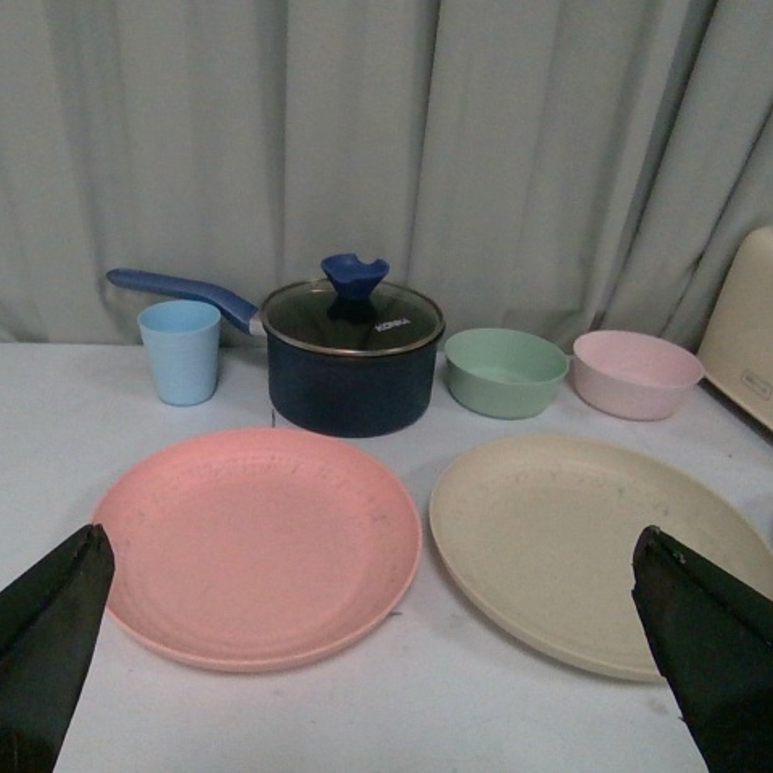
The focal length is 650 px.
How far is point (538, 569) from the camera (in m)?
0.438
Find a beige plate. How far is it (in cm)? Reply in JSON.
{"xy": [538, 516], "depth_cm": 48.6}
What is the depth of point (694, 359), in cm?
63.4
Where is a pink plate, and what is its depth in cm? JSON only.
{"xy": [266, 546], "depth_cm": 45.6}
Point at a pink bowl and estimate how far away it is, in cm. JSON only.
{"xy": [614, 358], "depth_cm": 67.7}
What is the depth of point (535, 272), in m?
0.662
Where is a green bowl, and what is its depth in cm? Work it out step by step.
Location: (517, 387)
Opposite edges: (446, 373), (566, 373)
Size in pixels = 566 - 446 = 120 px
True size ~ 11.2 cm
Distance = focal length * true size / size in pixels = 650 * 11.2 / 120 = 60.7 cm
